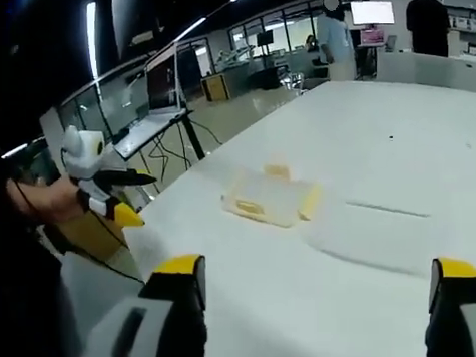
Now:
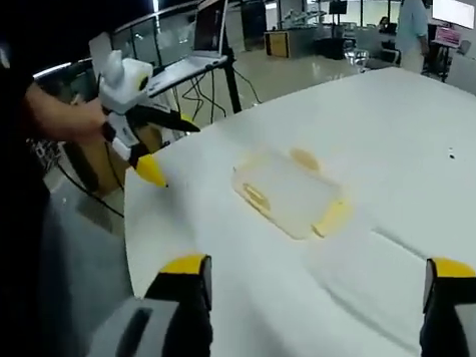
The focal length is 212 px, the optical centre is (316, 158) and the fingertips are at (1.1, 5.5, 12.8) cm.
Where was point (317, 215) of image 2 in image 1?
[300, 206]
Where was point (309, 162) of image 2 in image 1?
[281, 172]
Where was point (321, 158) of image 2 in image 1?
[290, 167]
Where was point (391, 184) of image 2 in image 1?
[351, 169]
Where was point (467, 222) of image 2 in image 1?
[422, 178]
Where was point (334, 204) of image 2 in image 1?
[312, 195]
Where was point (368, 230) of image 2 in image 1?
[344, 204]
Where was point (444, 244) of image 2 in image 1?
[408, 197]
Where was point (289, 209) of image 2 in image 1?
[278, 207]
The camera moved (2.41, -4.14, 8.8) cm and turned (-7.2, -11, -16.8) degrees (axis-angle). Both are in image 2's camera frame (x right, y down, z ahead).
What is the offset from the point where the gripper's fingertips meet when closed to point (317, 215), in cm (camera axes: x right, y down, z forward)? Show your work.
Same point in image 1: (300, 206)
Lens distortion: small
Without the rotation = (300, 206) rotated by (7.2, 11, 16.8) degrees = (331, 178)
Disparity in y = 178 - 215 = -37 px
Pixels from centre = 178 - 158 = 20 px
Depth = (focal length · move down - pixels from centre · move ahead) / disparity = (212 · (-4.14) - 20 · 8.8) / (-37) = (-877.68 - 176) / (-37) = -1053.68 / (-37) = 28.5 cm
Right of the camera = (x - centre x) · depth / focal length = (317 - 316) · 28.5 / 212 = 0.1 cm
Down from the camera = (y - centre y) · depth / focal length = (215 - 158) · 28.5 / 212 = 7.7 cm
Offset = (right, down, depth) - fingertips = (0.1, 7.7, 28.5) - (1.1, 5.5, 12.8) = (-1.0, 2.2, 15.7) cm
Between the fingers? no
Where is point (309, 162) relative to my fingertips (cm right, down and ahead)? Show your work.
Same point in image 1: (281, 172)
Lens distortion: small
Without the rotation = (281, 172) rotated by (7.2, 11, 16.8) degrees = (323, 141)
Disparity in y = 141 - 162 = -21 px
Pixels from centre = 141 - 158 = -17 px
Depth = (focal length · move down - pixels from centre · move ahead) / disparity = (212 · (-4.14) - (-17) · 8.8) / (-21) = (-877.68 - (-149.6)) / (-21) = -728.08 / (-21) = 34.7 cm
Right of the camera = (x - centre x) · depth / focal length = (309 - 316) · 34.7 / 212 = -1.1 cm
Down from the camera = (y - centre y) · depth / focal length = (162 - 158) · 34.7 / 212 = 0.7 cm
Offset = (right, down, depth) - fingertips = (-1.1, 0.7, 34.7) - (1.1, 5.5, 12.8) = (-2.2, -4.8, 21.9) cm
Between the fingers? no
